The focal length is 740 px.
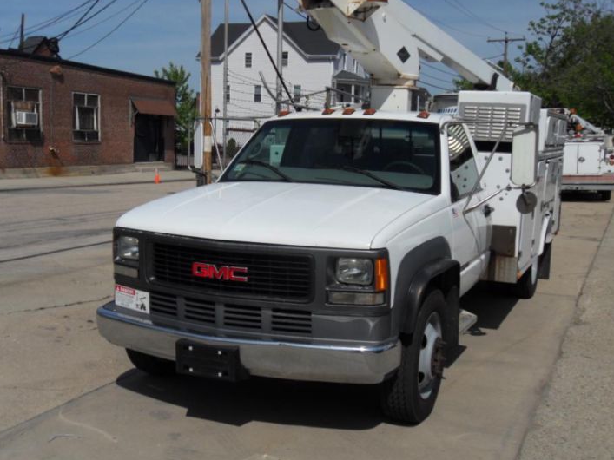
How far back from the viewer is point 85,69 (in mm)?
32148

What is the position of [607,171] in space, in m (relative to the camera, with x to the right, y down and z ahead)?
(9.05, -1.76, 22.52)

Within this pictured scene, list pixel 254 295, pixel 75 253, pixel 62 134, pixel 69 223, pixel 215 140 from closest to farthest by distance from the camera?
pixel 254 295
pixel 215 140
pixel 75 253
pixel 69 223
pixel 62 134

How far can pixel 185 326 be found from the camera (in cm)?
445

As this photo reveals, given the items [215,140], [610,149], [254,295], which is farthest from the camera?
[610,149]

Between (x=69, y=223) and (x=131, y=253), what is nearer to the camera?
(x=131, y=253)

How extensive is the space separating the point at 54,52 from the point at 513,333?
30.7 m

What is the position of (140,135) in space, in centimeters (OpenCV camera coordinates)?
(-827, -467, 3660)

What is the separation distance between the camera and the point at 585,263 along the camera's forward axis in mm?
11509

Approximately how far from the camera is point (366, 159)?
5671mm

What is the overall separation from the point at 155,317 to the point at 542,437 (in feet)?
8.34

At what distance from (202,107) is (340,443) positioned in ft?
38.2

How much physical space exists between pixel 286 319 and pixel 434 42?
4.93 meters

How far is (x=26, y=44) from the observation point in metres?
35.0

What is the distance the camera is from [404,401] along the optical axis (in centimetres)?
459

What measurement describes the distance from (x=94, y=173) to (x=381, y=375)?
3079cm

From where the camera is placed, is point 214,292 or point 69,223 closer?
point 214,292

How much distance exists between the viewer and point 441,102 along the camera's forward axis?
1335cm

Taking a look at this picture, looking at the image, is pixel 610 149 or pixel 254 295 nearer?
pixel 254 295

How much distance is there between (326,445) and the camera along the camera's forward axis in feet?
14.6

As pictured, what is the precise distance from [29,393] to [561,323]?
525cm

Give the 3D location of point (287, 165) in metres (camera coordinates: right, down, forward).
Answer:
(-0.16, -0.51, 5.84)

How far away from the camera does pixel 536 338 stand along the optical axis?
710 centimetres
